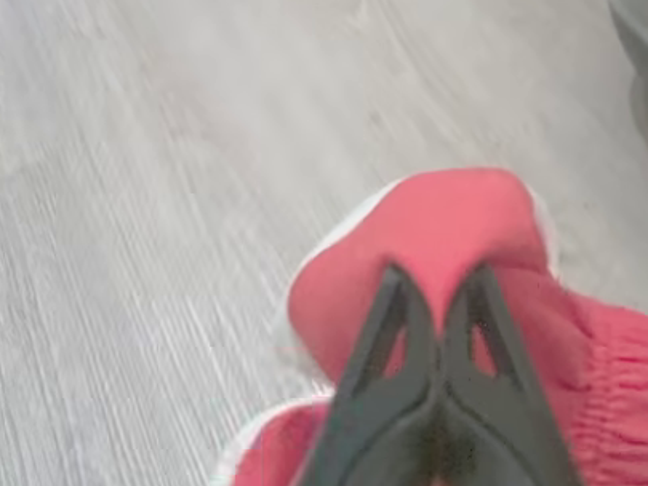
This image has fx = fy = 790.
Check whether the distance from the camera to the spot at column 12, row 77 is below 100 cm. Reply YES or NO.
YES
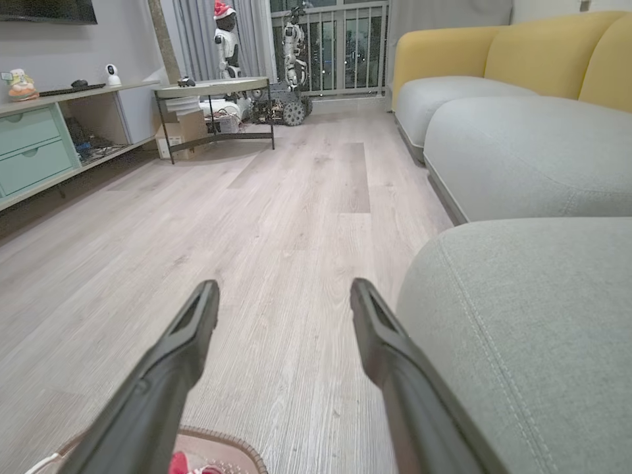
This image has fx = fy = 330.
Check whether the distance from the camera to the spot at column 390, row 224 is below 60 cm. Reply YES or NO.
NO
